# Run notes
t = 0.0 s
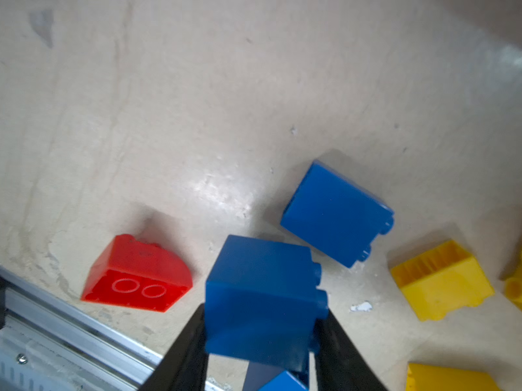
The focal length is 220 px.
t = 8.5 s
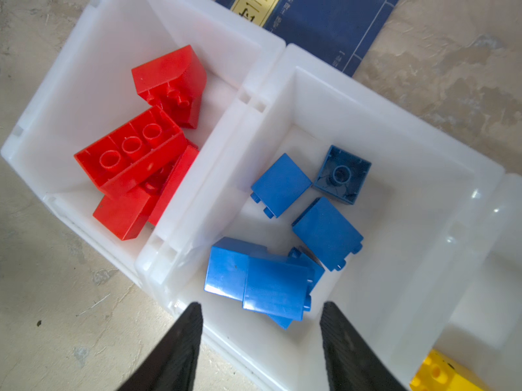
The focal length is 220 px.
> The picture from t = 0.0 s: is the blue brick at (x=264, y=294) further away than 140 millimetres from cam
no
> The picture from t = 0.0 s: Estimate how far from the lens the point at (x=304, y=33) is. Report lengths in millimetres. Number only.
96
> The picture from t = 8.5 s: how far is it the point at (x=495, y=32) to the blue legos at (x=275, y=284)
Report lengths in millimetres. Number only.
259
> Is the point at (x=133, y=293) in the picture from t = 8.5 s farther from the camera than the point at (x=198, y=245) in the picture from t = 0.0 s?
yes
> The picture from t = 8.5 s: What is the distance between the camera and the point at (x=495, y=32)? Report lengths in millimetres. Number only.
178
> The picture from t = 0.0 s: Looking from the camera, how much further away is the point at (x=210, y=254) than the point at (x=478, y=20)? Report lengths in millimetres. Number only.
53
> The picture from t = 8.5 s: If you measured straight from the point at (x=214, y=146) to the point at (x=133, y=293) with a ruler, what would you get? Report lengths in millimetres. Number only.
168
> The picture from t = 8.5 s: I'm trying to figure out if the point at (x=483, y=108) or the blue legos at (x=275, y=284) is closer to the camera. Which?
blue legos at (x=275, y=284)
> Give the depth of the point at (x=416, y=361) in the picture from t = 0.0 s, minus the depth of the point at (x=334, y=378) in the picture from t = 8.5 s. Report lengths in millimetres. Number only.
44
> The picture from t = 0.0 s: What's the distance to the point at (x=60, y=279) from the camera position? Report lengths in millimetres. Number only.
170
